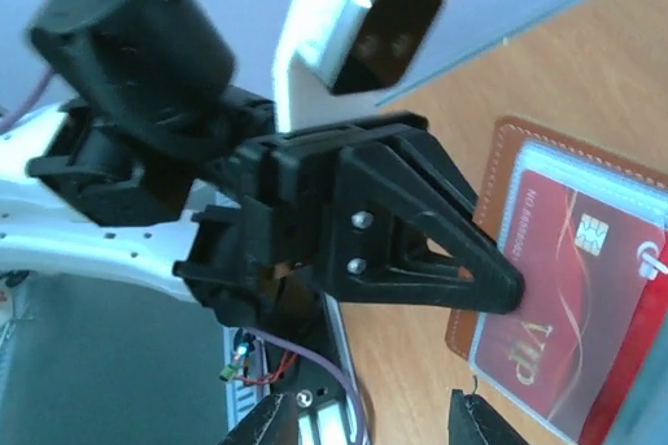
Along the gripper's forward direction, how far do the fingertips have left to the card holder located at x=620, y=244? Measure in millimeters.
54
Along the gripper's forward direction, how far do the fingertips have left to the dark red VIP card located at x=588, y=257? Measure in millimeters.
60
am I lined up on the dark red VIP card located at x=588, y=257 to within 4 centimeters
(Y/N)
N.
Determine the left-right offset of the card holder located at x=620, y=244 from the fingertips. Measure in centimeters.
right: 6.7
